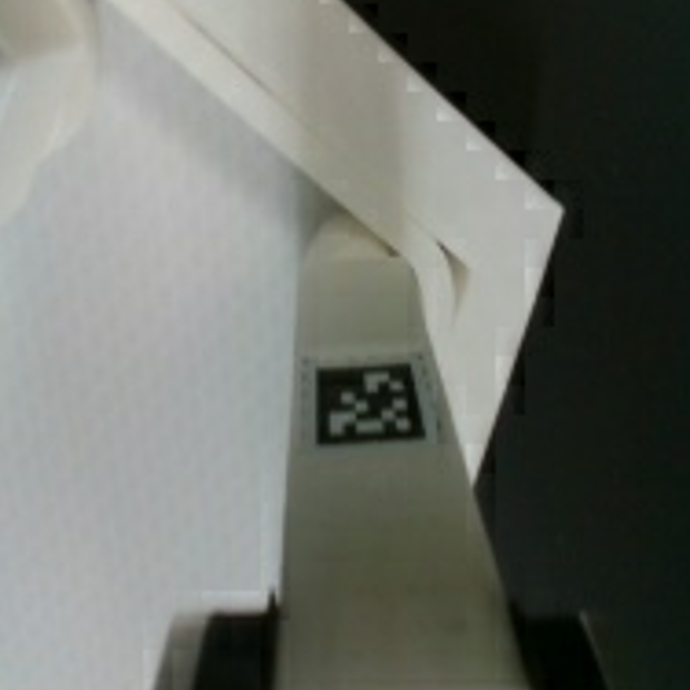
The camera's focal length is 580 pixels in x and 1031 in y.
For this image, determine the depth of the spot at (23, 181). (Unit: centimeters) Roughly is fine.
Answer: Estimated at 15 cm.
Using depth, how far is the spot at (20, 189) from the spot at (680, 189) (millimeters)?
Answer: Best guess: 206 mm.
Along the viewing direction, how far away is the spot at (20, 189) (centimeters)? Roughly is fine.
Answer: Around 15 cm.
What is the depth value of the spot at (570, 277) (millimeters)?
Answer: I'd estimate 203 mm.
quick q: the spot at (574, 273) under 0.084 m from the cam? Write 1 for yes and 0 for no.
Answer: 0
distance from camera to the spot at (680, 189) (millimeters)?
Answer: It's about 200 mm away.
